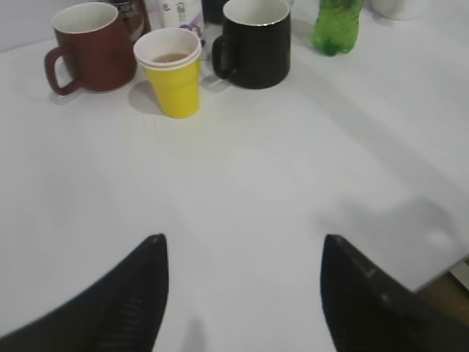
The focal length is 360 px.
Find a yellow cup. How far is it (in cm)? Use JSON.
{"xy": [174, 82], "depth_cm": 38.5}
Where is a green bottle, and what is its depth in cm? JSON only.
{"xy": [335, 28], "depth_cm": 47.8}
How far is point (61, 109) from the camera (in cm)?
45.0
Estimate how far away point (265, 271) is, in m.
0.297
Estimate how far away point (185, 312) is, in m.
0.278
